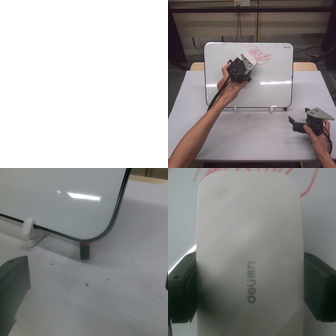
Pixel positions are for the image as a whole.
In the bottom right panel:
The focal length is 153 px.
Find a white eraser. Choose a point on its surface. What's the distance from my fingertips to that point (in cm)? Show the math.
Where the fingertips would meet: pixel (246, 262), depth ~ 11.4 cm
White eraser: pixel (250, 255), depth ~ 8.8 cm
Ahead = object depth - fingertip depth = 8.8 - 11.4 = -2.6 cm
Right of the fingertips ~ 0.0 cm
Down from the fingertips ~ -0.6 cm
Straight-line distance = sqrt(ahead**2 + right**2 + down**2) = sqrt((-2.6)**2 + 0.0**2 + (-0.6)**2) = 2.7 cm
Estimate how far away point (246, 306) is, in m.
0.09
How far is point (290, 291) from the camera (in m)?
0.09
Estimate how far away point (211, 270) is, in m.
0.09
